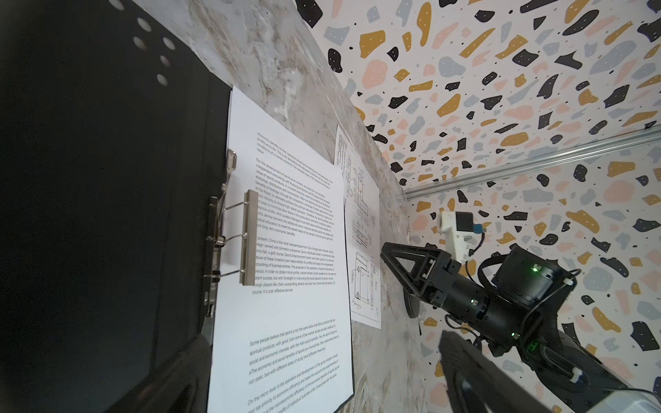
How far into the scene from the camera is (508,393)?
0.200 ft

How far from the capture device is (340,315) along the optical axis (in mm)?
305

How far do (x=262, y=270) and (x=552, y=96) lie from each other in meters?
0.72

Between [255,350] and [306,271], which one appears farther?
[306,271]

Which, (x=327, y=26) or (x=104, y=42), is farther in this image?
(x=327, y=26)

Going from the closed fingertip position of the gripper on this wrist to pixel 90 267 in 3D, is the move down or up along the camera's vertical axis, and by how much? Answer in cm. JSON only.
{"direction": "up", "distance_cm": 2.8}

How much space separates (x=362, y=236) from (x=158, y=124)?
337 mm

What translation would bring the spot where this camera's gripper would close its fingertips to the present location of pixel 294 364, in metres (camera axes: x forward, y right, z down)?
(0.127, -0.029, 0.083)

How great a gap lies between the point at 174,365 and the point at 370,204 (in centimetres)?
44.3

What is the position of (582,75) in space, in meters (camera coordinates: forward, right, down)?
(0.479, 0.535, -0.275)

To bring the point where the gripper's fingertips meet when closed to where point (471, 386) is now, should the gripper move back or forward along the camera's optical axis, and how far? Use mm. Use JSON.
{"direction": "back", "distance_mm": 21}

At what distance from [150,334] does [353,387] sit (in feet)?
0.90

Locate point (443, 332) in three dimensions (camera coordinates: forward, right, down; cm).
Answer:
(9.0, 4.6, 4.3)

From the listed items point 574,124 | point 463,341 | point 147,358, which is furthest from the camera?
point 574,124

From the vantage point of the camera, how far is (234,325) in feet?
0.57

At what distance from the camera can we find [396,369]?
459mm

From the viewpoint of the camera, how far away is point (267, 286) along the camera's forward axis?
0.21 metres

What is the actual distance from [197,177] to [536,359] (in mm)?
407

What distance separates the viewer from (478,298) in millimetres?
316

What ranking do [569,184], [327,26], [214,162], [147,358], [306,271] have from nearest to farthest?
[147,358]
[214,162]
[306,271]
[327,26]
[569,184]

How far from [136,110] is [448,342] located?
7.85 inches

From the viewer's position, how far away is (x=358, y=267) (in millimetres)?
385

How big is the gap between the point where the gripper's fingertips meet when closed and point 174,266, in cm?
10.8

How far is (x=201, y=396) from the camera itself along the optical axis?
3.37 inches

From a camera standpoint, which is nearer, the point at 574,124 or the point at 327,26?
the point at 327,26

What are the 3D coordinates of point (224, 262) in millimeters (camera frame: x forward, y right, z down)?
(175, -77, 33)

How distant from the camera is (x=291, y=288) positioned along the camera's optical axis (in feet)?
0.77
